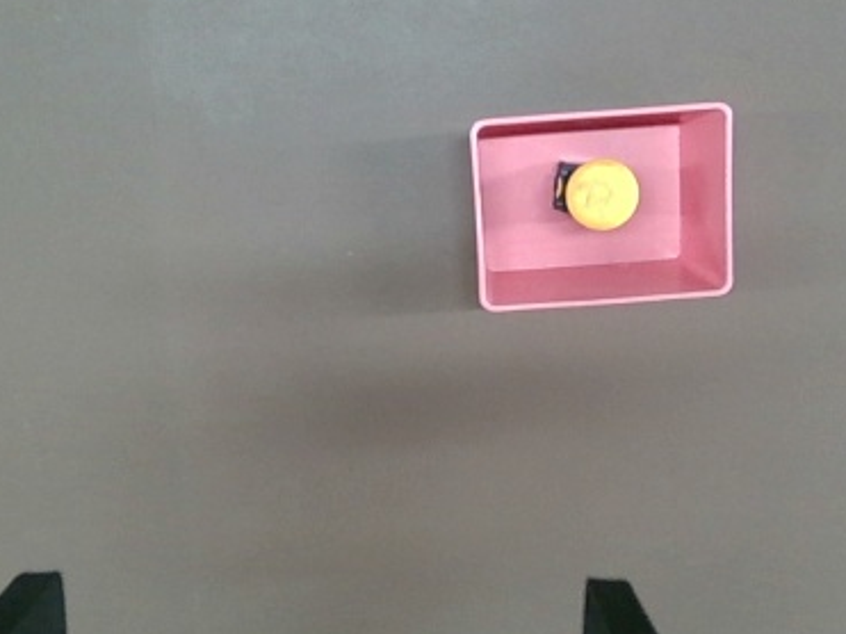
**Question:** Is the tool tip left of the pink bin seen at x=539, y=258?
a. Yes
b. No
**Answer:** a.

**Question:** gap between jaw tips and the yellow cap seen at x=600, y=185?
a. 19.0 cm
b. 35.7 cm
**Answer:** b.

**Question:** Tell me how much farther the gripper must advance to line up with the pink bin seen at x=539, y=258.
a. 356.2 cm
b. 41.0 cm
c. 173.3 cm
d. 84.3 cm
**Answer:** b.

